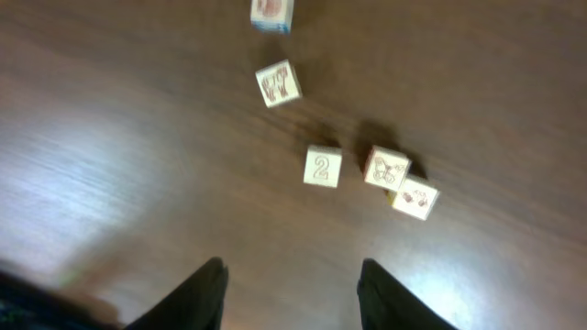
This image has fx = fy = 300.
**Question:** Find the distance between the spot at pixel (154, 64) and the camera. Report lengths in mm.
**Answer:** Somewhere near 308 millimeters.

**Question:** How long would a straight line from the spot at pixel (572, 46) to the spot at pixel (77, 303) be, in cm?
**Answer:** Estimated: 61.1 centimeters.

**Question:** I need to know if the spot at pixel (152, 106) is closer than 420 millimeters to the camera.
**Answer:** Yes

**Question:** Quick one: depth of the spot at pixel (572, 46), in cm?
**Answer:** I'd estimate 24.9 centimeters.

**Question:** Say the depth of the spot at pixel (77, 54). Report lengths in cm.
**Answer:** Approximately 32.0 centimeters.

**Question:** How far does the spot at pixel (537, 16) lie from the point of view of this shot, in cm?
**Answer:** 24.9 centimeters from the camera.

